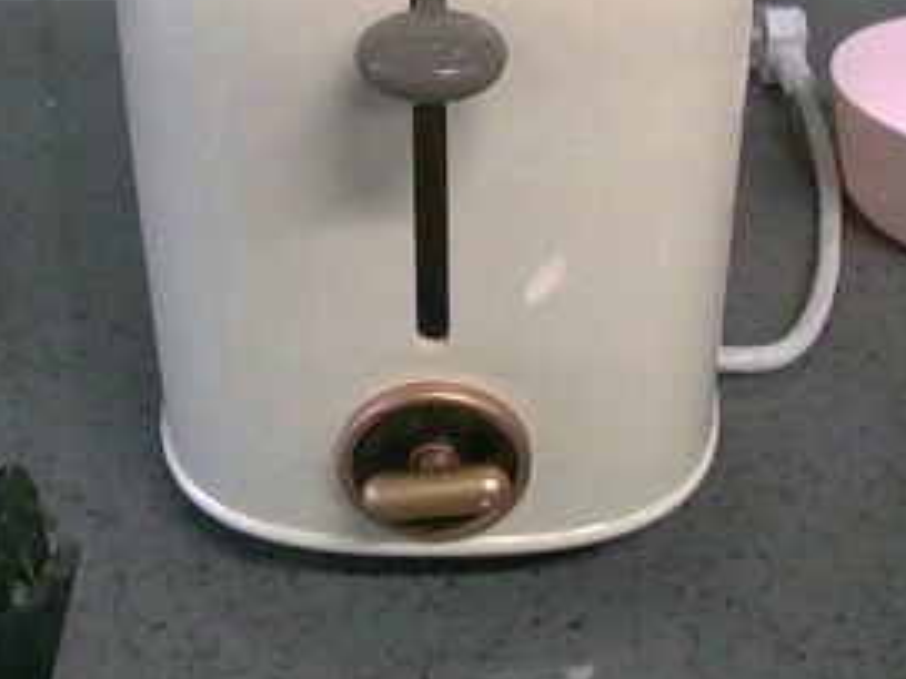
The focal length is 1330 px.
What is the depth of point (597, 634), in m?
0.288
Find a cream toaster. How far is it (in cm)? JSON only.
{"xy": [434, 38], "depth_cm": 20.7}
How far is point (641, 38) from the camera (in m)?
0.236
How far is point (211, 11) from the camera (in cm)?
23.3
